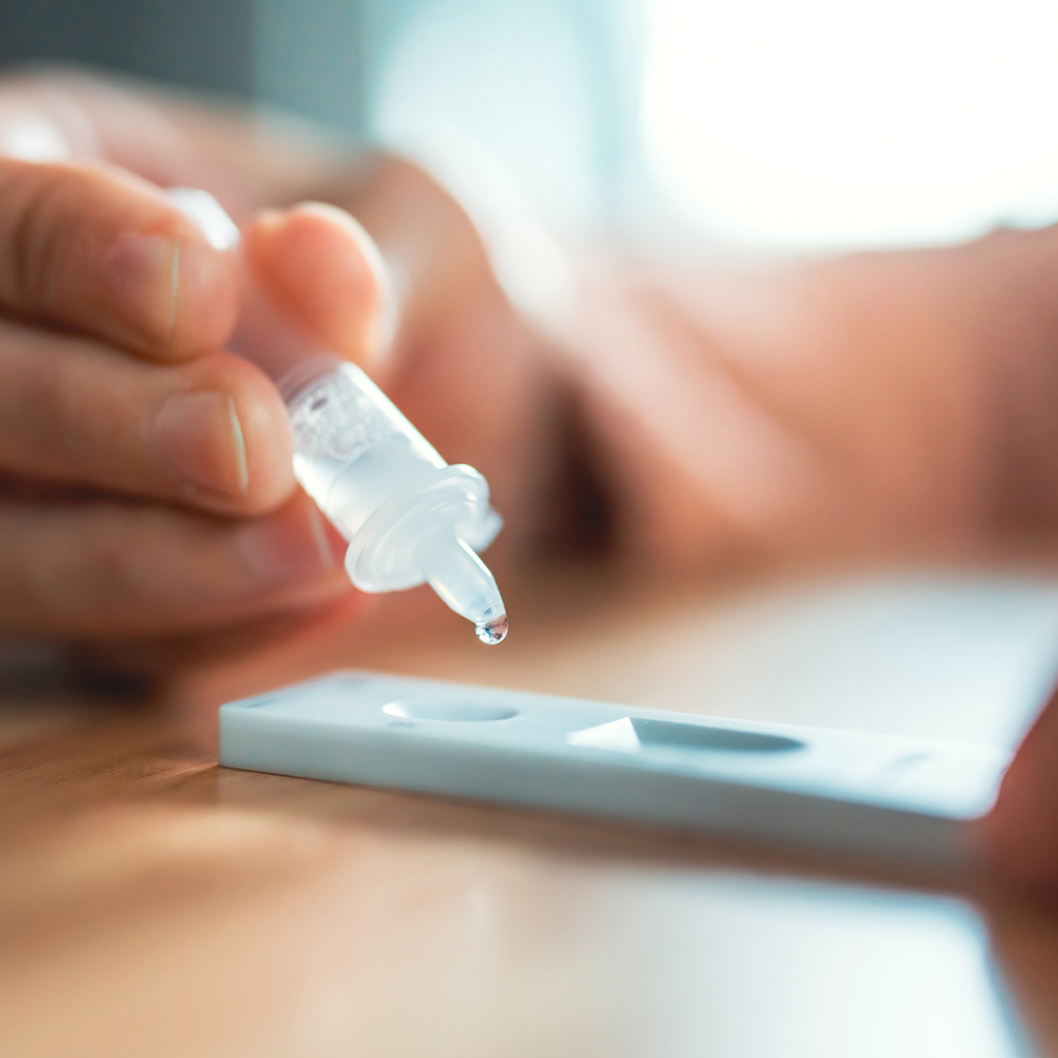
Question: Can you estimate how wide the plastic dropper tube at x=371, y=465 actually is?
Answer: Looks like 1.0 cm.

Question: Range to the plastic dropper tube at x=371, y=465?
Answer: Around 13.2 cm.

Question: Distance of the plastic dropper tube at x=371, y=465 relative to the white plastic casing at x=628, y=763?
Answer: Best guess: 3.7 cm.

Question: what is distance of the white plastic casing at x=628, y=763 to the camera
Answer: I'd estimate 11.3 cm.

